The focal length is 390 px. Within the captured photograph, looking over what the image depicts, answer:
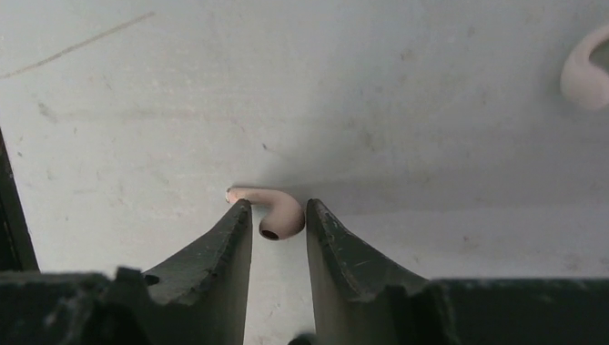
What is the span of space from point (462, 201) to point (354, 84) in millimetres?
58

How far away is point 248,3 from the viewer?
12.5 cm

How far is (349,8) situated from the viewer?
0.123m

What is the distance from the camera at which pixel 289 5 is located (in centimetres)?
12.4

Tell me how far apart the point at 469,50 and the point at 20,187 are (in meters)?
0.184

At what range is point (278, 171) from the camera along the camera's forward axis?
147 millimetres

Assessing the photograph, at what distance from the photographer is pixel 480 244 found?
5.96 inches

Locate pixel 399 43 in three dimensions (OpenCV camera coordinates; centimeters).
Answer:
(3.0, -4.1, 12.6)

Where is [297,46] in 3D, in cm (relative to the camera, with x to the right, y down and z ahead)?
(-0.3, -4.2, 12.9)

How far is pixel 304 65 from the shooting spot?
0.131 meters

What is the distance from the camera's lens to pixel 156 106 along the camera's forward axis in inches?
5.57

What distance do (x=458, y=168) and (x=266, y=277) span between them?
0.088m

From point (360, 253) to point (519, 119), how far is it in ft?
0.257

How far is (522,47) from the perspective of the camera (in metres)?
0.123

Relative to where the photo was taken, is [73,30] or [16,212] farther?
[16,212]

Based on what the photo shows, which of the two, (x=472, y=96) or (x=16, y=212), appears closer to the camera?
(x=472, y=96)
